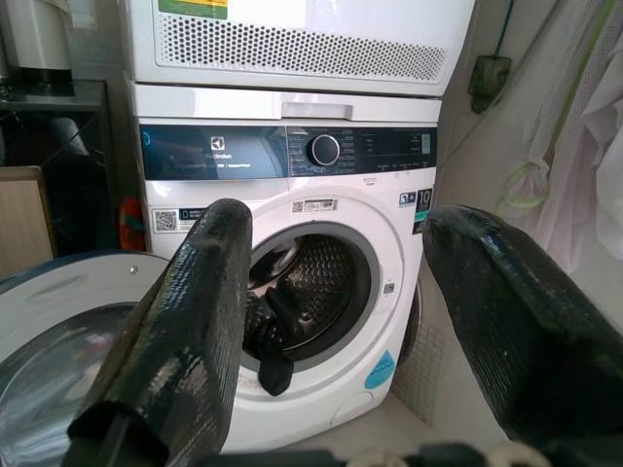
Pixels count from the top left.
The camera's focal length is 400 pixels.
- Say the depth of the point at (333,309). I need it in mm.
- 886 mm
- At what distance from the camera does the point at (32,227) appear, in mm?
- 648 mm
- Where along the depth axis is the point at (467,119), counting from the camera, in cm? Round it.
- 82 cm
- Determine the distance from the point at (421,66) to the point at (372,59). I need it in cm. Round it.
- 11 cm
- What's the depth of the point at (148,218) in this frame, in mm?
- 579 mm
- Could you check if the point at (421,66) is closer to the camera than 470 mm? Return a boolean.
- false
